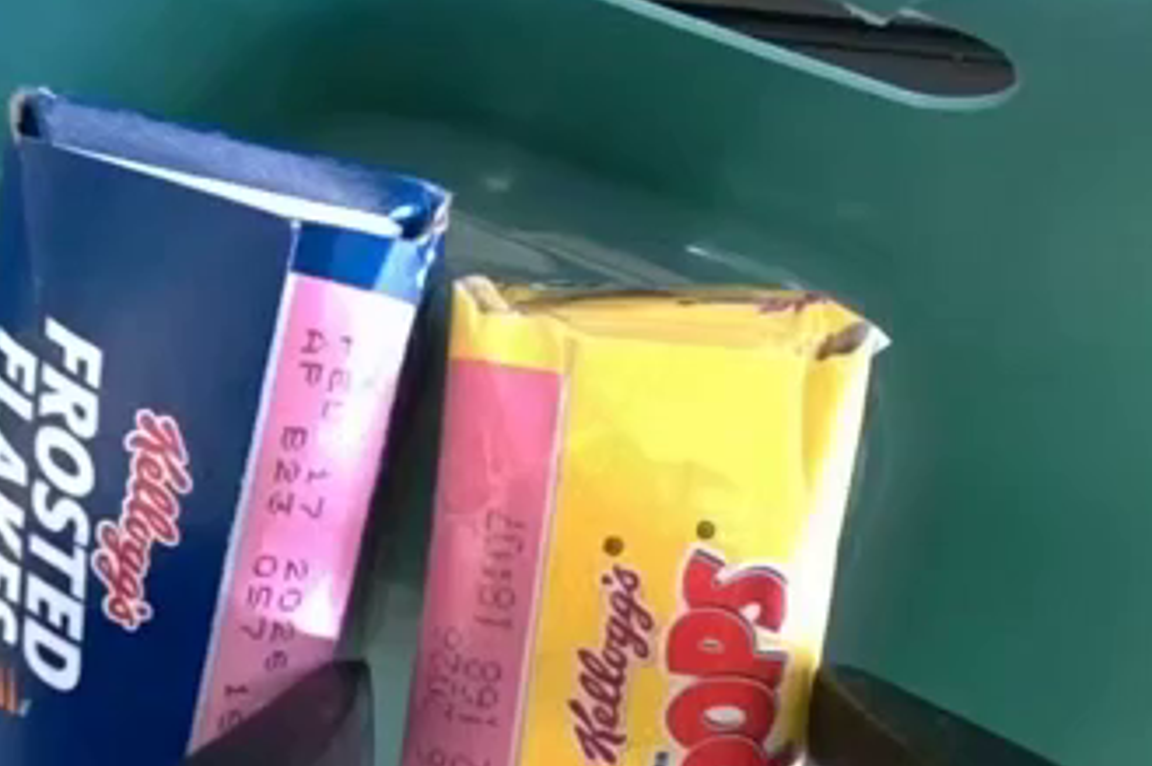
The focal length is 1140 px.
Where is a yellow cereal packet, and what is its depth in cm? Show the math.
Location: (653, 407)
Endpoints: (423, 614), (816, 664)
Apparent size = √((816 - 423)² + (664 - 614)²) = 396 px
True size ≈ 3.7 cm
Distance from the camera = focal length · true size / apparent size = 1140 · 3.7 / 396 = 10.7 cm
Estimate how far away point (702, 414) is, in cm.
10.3
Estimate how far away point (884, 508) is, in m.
0.219
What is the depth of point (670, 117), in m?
0.169
